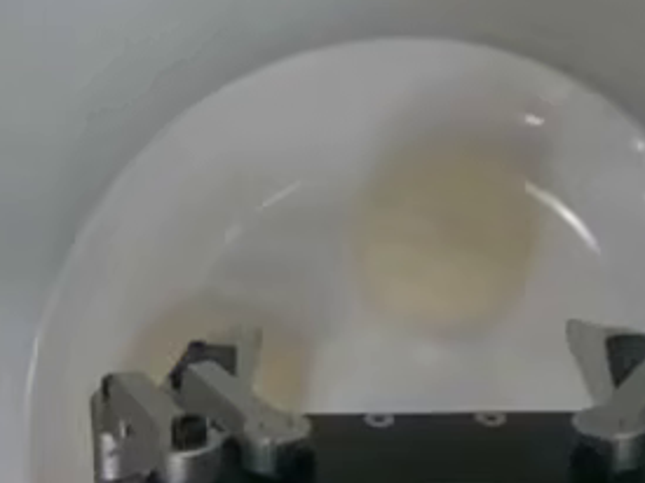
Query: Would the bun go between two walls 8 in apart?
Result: yes
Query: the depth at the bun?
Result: The depth is 13.7 in.
